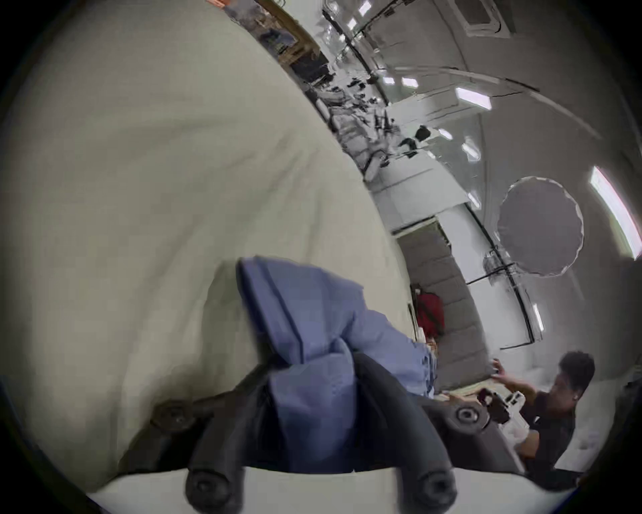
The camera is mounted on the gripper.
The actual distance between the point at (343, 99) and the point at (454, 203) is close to 2.68 metres.
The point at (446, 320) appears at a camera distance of 0.88 metres.
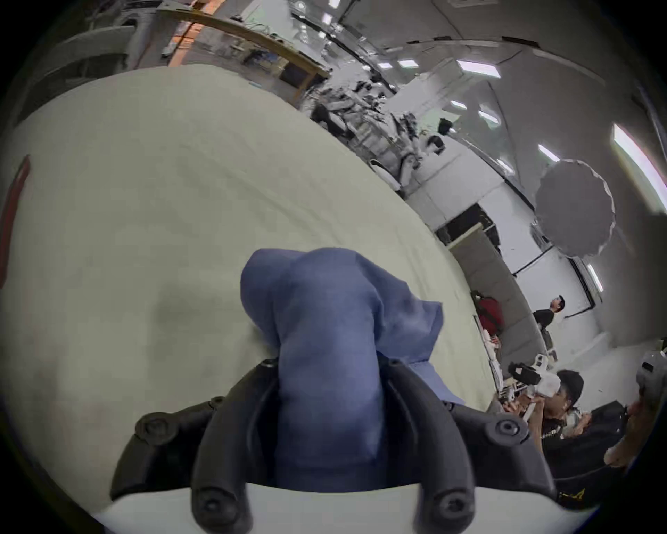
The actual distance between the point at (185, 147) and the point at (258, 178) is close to 0.11 metres.
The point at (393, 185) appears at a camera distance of 2.45 metres.
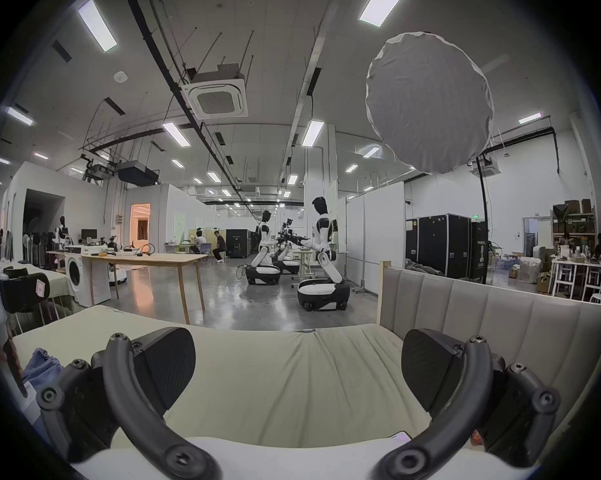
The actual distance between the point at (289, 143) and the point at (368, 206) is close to 4.00 metres.
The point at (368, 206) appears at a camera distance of 3.09 metres.
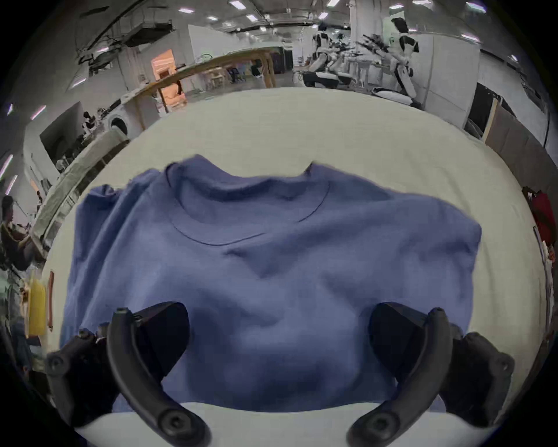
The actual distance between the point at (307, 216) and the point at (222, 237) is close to 0.09 metres.
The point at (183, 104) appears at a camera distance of 3.58 metres.
